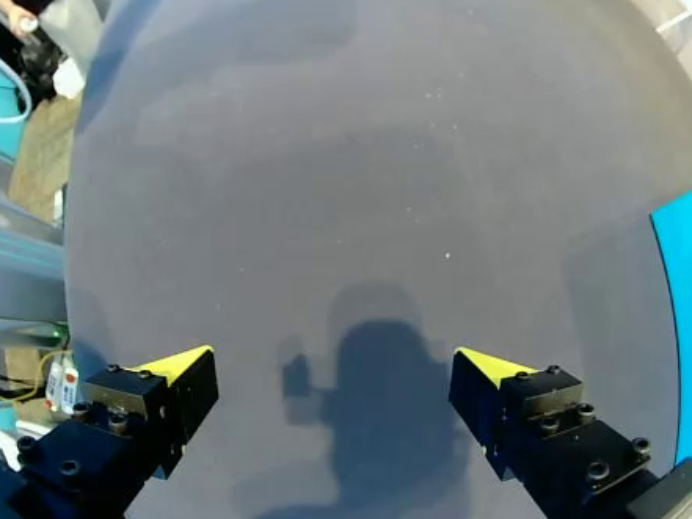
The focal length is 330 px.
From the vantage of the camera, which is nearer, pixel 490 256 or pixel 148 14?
pixel 490 256

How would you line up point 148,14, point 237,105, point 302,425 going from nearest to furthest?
point 302,425, point 237,105, point 148,14

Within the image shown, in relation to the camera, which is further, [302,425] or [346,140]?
[346,140]

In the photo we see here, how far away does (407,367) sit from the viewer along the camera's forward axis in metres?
0.242

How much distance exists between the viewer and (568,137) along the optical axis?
0.259 metres

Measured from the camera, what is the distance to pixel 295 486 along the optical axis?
0.232m

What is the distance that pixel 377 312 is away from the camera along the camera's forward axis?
0.251 metres

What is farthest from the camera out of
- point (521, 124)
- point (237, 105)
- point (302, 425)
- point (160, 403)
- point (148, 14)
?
point (148, 14)

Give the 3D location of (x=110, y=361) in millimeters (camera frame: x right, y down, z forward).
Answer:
(-237, 110, 263)

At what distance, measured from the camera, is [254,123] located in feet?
0.945

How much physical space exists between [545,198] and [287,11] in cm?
35.5

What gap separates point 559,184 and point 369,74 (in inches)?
8.28

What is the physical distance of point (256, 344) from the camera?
0.255m

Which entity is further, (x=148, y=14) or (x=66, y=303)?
(x=148, y=14)

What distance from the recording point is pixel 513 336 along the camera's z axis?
238 millimetres

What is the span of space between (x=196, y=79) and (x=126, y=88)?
0.122 metres

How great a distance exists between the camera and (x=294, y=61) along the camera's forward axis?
29.7 centimetres

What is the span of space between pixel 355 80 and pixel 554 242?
0.781ft

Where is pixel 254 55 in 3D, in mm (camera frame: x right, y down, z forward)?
(-100, -223, 304)

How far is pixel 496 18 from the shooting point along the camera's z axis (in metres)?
0.289

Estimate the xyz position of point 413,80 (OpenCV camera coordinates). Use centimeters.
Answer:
(6.7, -17.1, 28.1)

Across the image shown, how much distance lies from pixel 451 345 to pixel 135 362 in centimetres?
28.4

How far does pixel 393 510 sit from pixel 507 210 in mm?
275
